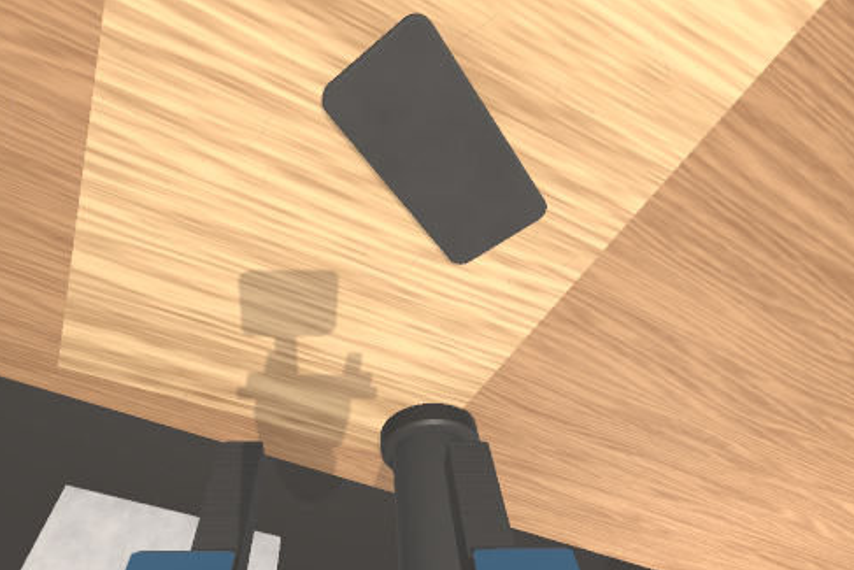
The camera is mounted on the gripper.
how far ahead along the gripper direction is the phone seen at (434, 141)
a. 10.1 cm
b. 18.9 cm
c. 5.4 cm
b
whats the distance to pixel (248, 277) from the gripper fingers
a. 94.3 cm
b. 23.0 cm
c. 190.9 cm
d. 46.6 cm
b
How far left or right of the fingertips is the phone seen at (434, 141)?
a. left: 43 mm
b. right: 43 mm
b
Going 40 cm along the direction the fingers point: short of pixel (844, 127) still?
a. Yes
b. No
b
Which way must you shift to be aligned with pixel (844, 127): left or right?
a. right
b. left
a
